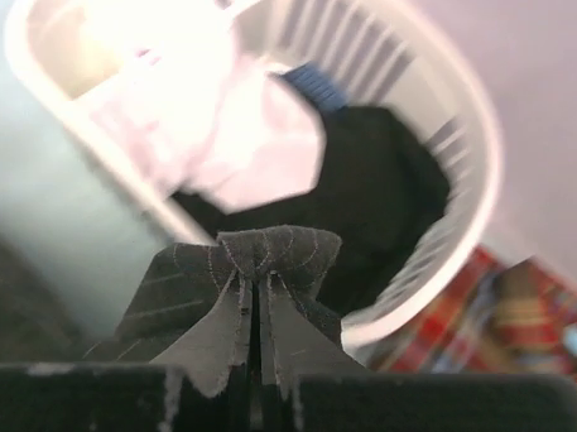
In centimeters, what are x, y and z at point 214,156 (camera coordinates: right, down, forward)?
(-6.9, -5.6, 44.7)

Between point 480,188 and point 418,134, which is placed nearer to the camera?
point 480,188

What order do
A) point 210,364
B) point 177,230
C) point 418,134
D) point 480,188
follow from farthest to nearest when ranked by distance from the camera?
point 418,134 > point 480,188 > point 177,230 > point 210,364

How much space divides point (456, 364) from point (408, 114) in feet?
0.839

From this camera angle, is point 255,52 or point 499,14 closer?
point 499,14

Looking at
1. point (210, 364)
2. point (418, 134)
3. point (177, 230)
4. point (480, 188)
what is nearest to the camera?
point (210, 364)

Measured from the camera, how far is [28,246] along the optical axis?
454 millimetres

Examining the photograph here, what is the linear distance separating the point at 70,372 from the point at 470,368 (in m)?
0.459

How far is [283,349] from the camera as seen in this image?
8.7 cm

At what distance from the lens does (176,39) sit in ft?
1.481

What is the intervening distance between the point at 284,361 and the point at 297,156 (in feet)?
1.272

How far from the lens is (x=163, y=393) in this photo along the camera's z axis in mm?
33

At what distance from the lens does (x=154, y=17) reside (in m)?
0.456

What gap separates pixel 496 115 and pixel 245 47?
0.932 feet

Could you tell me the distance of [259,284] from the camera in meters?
0.131

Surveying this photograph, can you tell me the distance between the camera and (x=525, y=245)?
595 mm

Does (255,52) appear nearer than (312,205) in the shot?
No

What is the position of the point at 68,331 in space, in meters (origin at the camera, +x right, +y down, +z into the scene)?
(-0.191, 0.100, 0.413)

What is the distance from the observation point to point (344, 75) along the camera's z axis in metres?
0.573

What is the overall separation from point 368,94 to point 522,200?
211 mm

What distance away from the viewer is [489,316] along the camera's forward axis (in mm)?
474

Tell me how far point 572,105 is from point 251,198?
303mm

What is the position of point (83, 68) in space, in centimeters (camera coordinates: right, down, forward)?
(-19.0, -13.7, 44.5)
